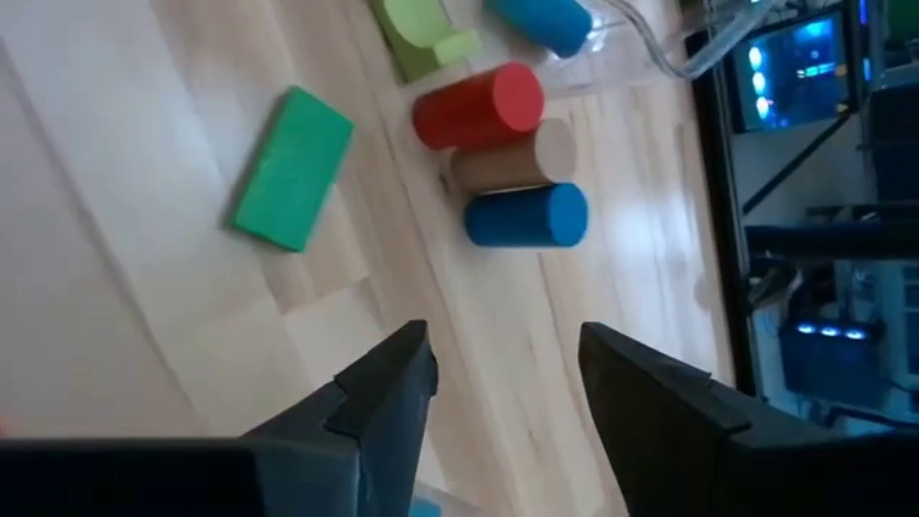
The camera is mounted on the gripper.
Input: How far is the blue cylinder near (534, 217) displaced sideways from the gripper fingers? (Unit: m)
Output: 0.020m to the right
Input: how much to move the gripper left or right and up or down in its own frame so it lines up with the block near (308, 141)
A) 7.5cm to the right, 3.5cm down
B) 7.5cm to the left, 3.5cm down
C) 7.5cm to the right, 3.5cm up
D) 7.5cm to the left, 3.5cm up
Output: D) 7.5cm to the left, 3.5cm up
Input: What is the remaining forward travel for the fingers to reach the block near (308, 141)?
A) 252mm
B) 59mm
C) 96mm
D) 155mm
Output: C) 96mm
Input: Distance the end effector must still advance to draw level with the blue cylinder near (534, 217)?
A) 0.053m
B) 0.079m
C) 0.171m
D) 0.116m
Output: D) 0.116m
